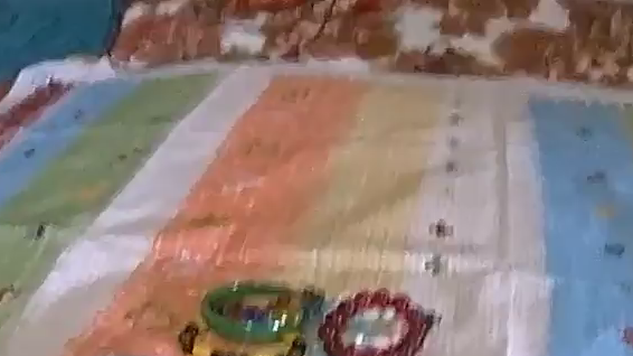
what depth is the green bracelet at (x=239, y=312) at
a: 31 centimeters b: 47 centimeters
b
